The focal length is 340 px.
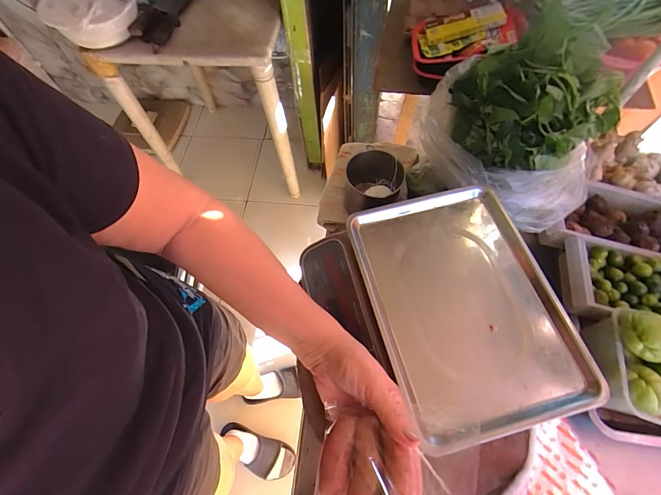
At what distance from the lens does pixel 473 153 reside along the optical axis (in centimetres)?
56.6

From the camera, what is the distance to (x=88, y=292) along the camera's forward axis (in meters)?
0.21

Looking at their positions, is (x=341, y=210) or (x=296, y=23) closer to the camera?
(x=341, y=210)

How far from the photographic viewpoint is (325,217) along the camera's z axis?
0.71 m

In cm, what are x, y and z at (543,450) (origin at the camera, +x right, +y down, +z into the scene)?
(34.0, 32.4, 53.6)

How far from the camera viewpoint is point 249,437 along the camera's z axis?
3.566ft

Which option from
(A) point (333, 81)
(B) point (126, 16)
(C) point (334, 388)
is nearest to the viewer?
(C) point (334, 388)

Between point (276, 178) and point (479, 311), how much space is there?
4.602 feet

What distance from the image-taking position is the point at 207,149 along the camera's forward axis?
71.59 inches

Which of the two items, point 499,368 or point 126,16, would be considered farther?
point 126,16

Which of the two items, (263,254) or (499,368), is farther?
(499,368)

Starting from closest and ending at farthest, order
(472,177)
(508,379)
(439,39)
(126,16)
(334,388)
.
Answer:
1. (334,388)
2. (508,379)
3. (472,177)
4. (439,39)
5. (126,16)

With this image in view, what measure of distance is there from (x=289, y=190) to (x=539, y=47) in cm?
109.7

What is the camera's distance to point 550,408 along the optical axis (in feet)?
1.27

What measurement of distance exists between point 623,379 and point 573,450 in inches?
5.92

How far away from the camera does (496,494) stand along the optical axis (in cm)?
45.0

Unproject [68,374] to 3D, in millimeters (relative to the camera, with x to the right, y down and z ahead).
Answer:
(-148, 72, 190)

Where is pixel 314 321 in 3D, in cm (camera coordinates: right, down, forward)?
(-1.7, 7.8, 35.3)

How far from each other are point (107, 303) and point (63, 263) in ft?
0.12

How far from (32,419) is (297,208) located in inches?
54.29

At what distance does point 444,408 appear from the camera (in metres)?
0.40

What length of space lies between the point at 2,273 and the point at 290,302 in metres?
0.23

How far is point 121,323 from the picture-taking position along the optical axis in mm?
227
